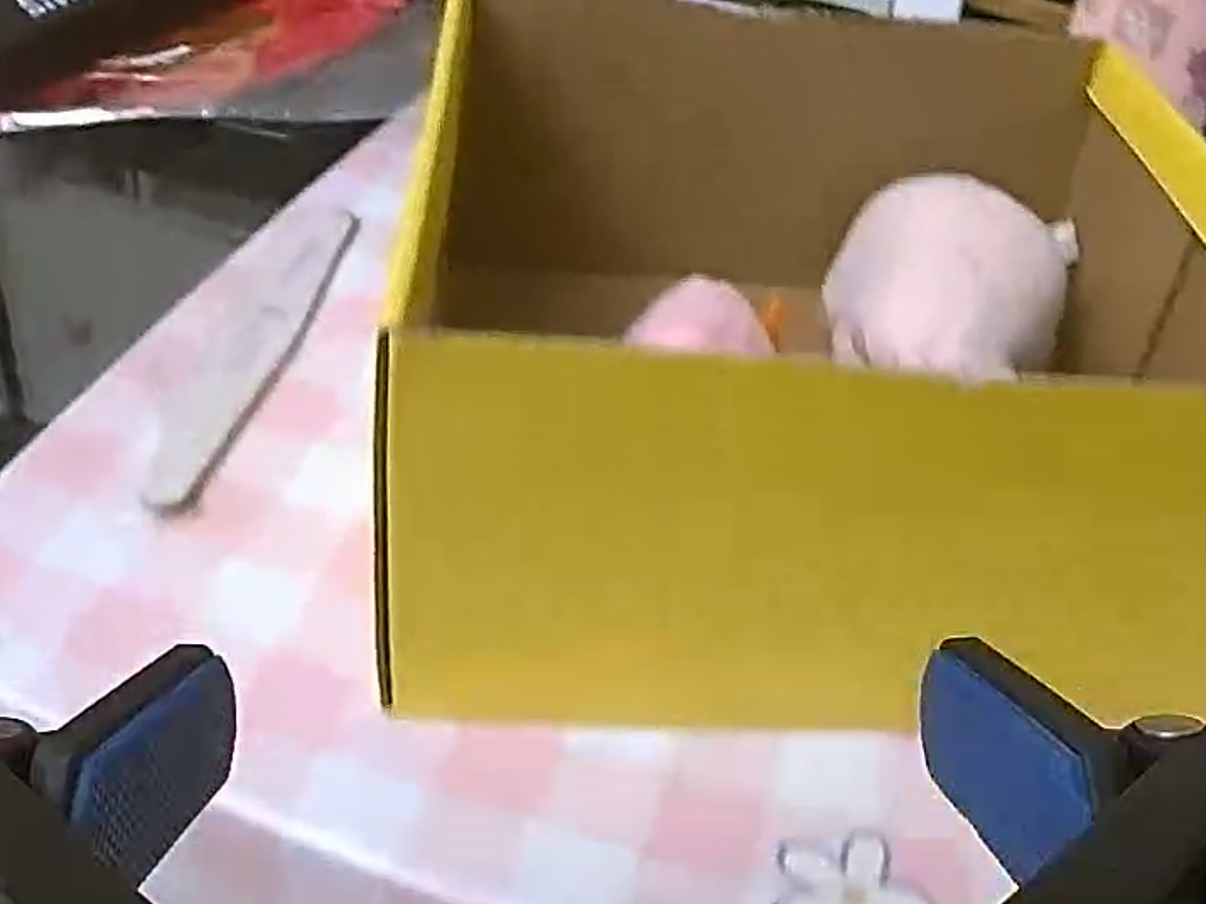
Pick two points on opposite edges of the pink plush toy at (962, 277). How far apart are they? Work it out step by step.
Physical size ≈ 8.1 cm
Opposite edges: (830, 260), (1067, 291)
Size in pixels = sqrt((1067 - 830)^2 + (291 - 260)^2) = 239 px
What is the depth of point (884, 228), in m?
0.401
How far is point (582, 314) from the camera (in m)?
0.456
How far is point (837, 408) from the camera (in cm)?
24.8
